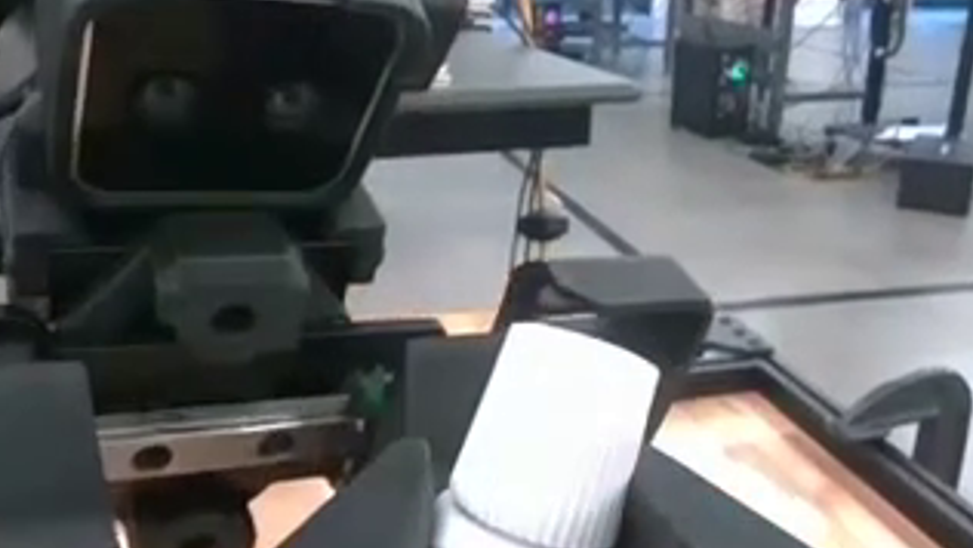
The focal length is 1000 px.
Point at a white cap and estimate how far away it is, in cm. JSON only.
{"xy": [555, 438], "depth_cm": 9.2}
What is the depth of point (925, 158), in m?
4.035
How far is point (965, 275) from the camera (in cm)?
333.8
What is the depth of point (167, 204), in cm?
15.7
